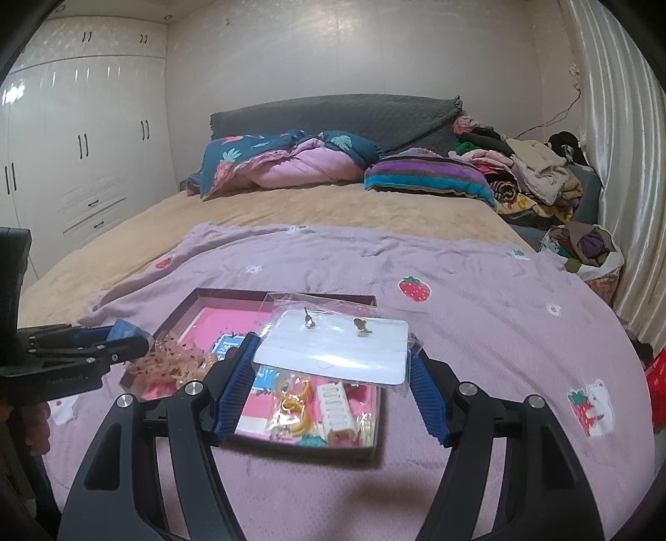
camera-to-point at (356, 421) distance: 23.1 cm
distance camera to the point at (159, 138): 203.3 cm
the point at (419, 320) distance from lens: 35.5 cm
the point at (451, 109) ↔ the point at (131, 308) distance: 221.1 cm
